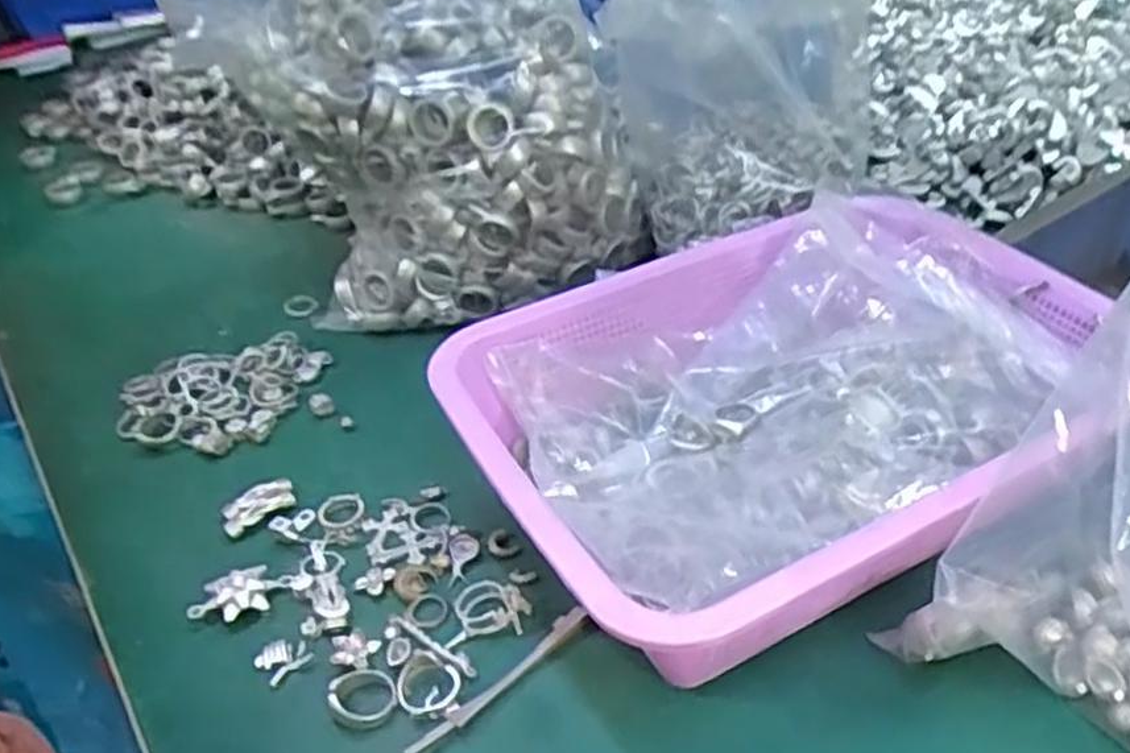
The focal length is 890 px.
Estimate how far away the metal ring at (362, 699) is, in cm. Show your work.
Edge pixels: (326, 699), (398, 699)
Physical span ~ 3.0 cm
Apparent span = 398 - 326 = 72 px
Depth = focal length * physical span / apparent span = 890 * 3.0 / 72 = 37.1 cm
